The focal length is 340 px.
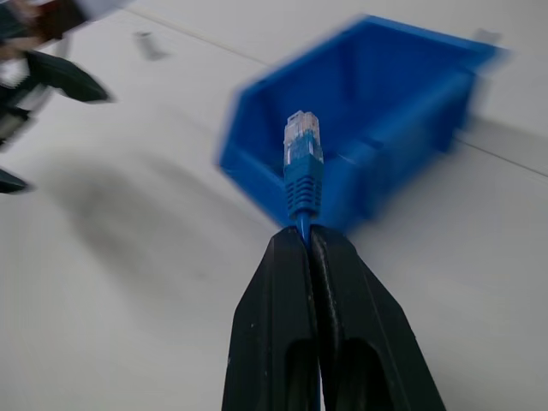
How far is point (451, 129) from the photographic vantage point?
243 mm

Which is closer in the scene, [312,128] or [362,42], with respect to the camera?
[312,128]

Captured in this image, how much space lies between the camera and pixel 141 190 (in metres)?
0.339

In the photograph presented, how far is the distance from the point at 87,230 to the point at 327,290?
31.2 cm

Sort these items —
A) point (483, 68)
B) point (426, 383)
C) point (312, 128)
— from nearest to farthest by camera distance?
point (426, 383) < point (312, 128) < point (483, 68)

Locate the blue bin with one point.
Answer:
(377,128)

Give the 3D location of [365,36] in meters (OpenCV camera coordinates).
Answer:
(0.077, -0.136, 0.270)

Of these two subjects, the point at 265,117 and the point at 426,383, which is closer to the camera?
the point at 426,383

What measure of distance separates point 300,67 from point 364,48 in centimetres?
6.3

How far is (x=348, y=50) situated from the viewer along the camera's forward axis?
26.8 cm

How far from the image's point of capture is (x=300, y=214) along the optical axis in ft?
0.326

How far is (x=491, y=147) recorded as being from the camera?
0.256 metres

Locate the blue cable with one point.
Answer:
(301, 175)

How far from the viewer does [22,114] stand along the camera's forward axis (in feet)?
0.796

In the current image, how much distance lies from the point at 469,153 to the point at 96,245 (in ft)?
1.058

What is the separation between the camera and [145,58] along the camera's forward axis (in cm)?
51.5

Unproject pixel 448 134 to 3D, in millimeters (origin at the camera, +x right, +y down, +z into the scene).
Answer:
(131, -53, 245)

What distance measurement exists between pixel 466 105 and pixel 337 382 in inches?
9.13

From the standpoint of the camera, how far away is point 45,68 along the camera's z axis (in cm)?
22.8
